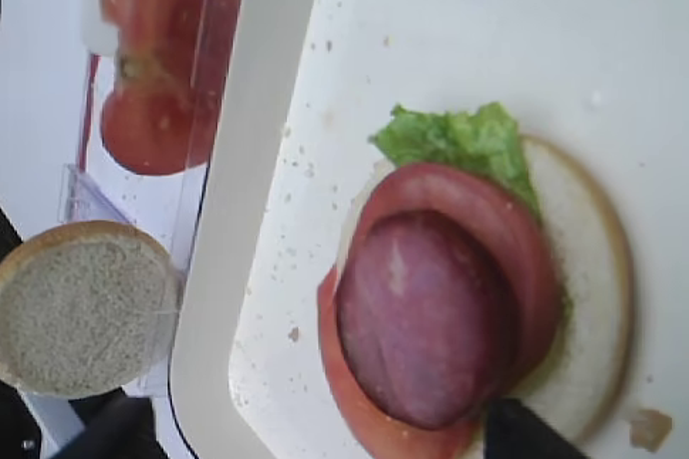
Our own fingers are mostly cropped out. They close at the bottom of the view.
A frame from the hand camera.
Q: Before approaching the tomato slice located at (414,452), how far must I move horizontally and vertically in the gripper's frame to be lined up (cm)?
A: Right 2.6 cm; down 4.7 cm
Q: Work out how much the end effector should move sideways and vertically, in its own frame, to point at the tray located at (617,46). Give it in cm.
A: Right 6.9 cm; up 6.1 cm
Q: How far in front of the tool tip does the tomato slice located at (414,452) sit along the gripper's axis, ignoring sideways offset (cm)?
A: 6.2 cm
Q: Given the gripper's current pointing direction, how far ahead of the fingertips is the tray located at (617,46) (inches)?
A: 2.8 in
